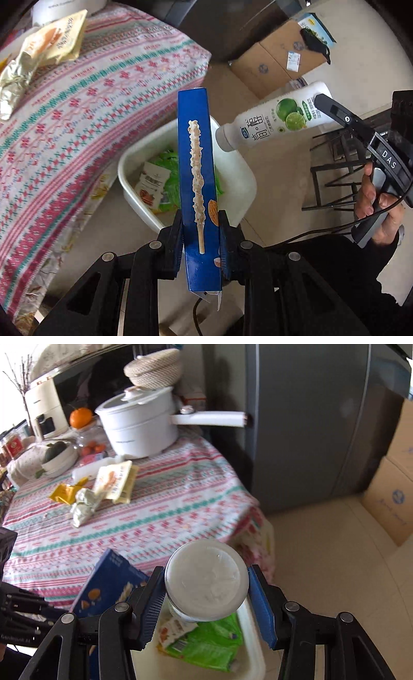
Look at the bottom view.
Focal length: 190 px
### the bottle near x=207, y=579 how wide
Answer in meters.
Roughly 0.039 meters.

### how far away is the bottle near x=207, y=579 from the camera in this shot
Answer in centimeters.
The bottle near x=207, y=579 sits about 8.4 centimeters away.

